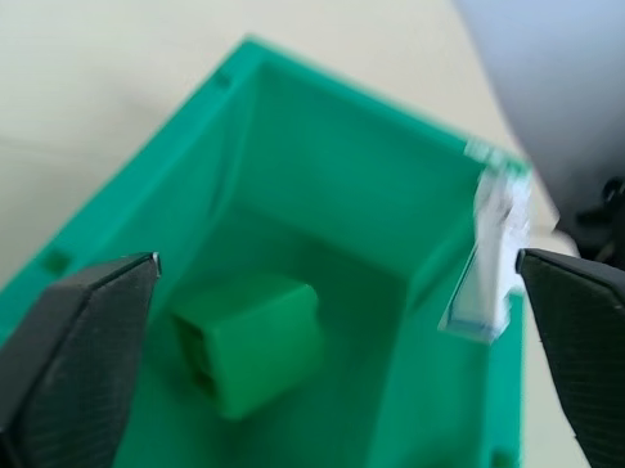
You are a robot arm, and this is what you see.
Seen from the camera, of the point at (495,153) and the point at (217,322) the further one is the point at (495,153).
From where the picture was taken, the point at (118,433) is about 3.2 inches away.
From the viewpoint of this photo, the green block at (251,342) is 7.1 inches away.
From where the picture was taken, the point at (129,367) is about 3.4 inches away.
